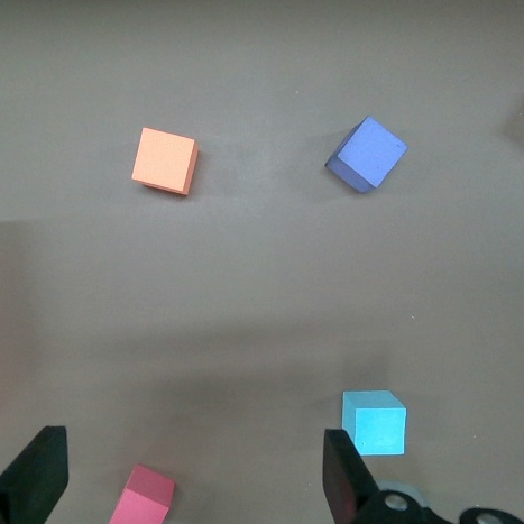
Holding the orange cube located at (165, 163) still, which way must the gripper be shifted, left or right as the camera sees it, to end up at the orange cube located at (165, 163)?
left
If this photo were flipped vertically, which side would the table block located at (145, 502) be on, left or right?
left
If this image were a map with north pointing down, which of the table block located at (145, 502) or the resting block located at (371, 150) would lie further north?
the table block
To push the orange cube located at (165, 163) away from the resting block located at (371, 150), which side of the orange cube located at (165, 163) does my hand go on, left or right, from the camera's view?
right
Which direction, as seen by the camera, would carry the table block located at (145, 502) toward the resting block located at (371, 150) rather than away from it: right or left?
right
Rejecting the object shown higher in the frame, which of the table block located at (145, 502) or the resting block located at (371, 150) would be chosen?
the table block
